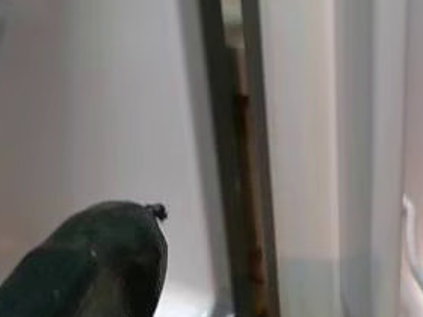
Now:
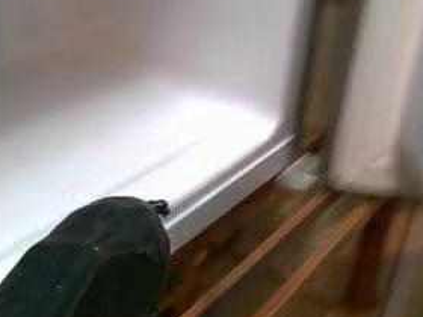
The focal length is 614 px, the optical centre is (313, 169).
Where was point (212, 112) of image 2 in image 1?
hidden
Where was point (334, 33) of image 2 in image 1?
[250, 196]
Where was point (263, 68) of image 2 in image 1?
[183, 247]
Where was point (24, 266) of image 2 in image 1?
on the gripper
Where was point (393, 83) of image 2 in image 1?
[322, 243]
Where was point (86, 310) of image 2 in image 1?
on the gripper
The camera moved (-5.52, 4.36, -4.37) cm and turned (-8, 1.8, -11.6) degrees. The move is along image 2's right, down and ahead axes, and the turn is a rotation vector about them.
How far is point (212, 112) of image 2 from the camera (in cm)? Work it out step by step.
Match in image 1: hidden, so can't triangulate
Depth by eye: about 38.0 cm
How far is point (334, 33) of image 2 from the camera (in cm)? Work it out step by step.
Match in image 1: (250, 196)
Lens distortion: small
With the camera's turn undone = (250, 196) rotated by (8, -1.8, 11.6) degrees = (235, 95)
Shift in x = 235 - 334 = -99 px
Pixels from centre = 235 - 313 = -78 px
Depth = (focal length * move right - pixels from centre * move ahead) / shift = (614 * (-5.52) - (-78) * (-4.37)) / (-99) = (-3389.28 - 340.86) / (-99) = -3730.14 / (-99) = 37.7 cm
